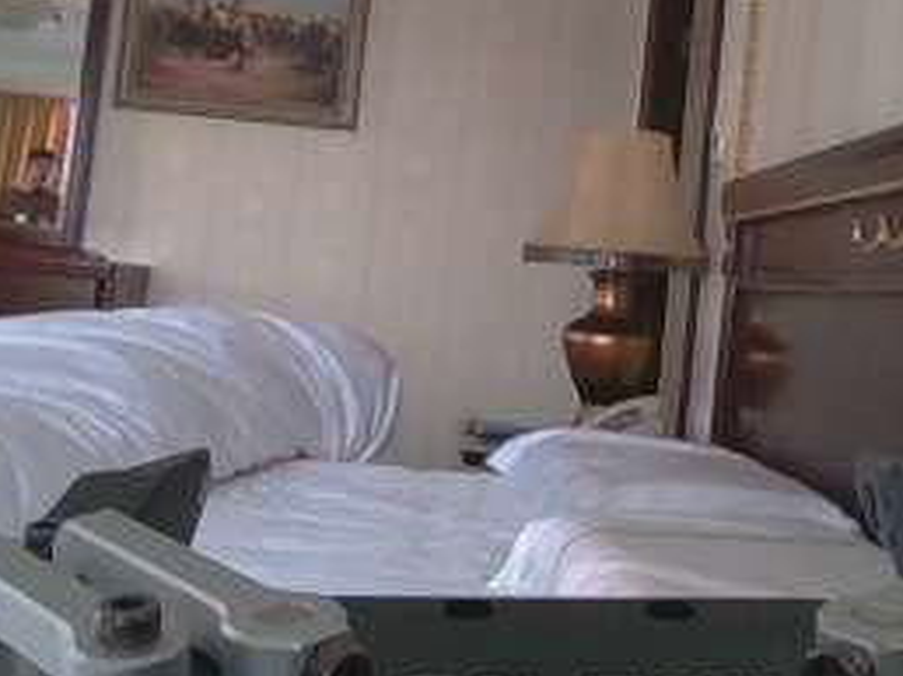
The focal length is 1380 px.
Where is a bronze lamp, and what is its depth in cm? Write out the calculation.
Pixel: (621, 222)
Opposite edges: (581, 146), (653, 380)
Size in pixels = sqrt((653 - 581)^2 + (380 - 146)^2) = 245 px
Actual size: about 55.5 cm
Depth = focal length * actual size / size in pixels = 1380 * 55.5 / 245 = 312.6 cm
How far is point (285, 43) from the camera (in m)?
4.39
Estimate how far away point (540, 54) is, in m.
4.41
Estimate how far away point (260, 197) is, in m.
4.35
